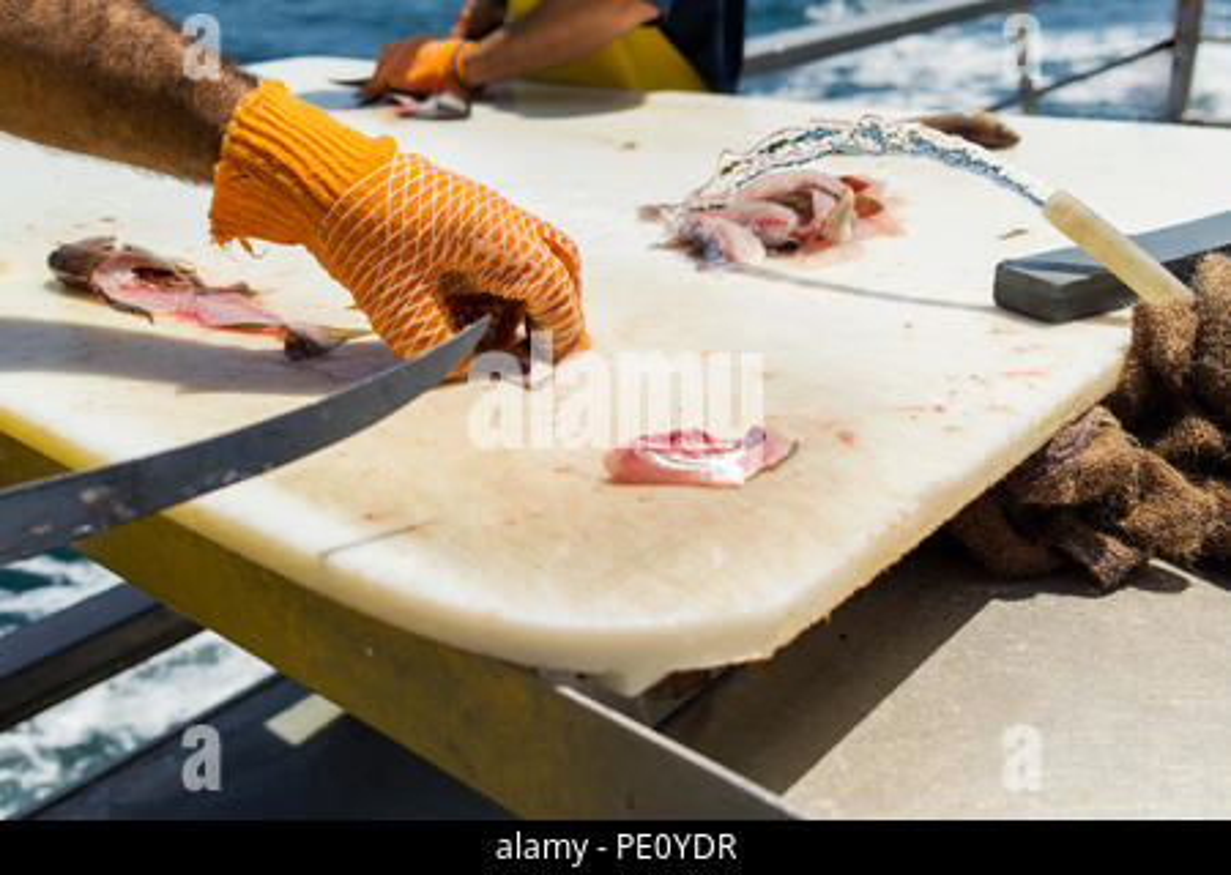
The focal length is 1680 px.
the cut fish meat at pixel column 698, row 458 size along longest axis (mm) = 88
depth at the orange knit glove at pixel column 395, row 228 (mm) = 835
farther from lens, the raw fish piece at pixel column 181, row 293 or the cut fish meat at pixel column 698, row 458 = raw fish piece
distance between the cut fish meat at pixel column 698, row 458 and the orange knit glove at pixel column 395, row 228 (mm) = 196
